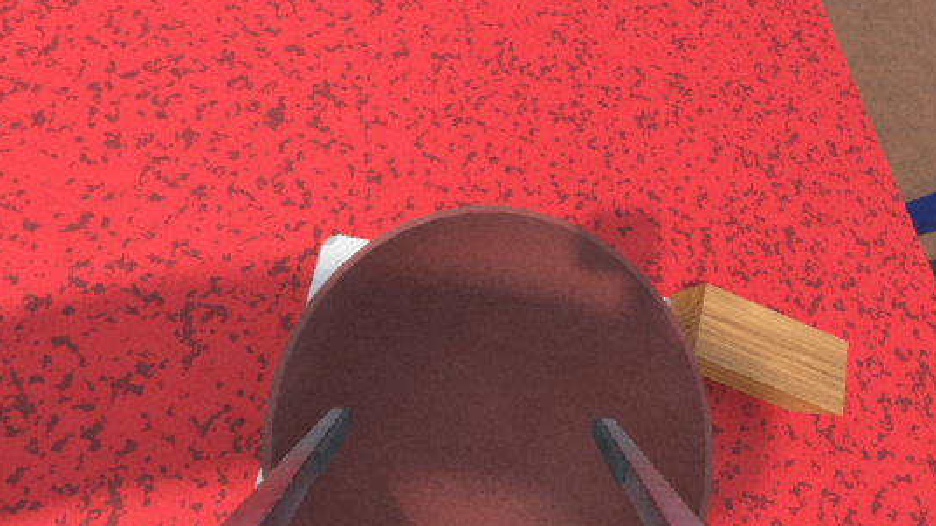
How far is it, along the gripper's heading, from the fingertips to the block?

6.0cm

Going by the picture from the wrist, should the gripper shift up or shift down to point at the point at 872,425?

down

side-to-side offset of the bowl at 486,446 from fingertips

right: 0.6cm

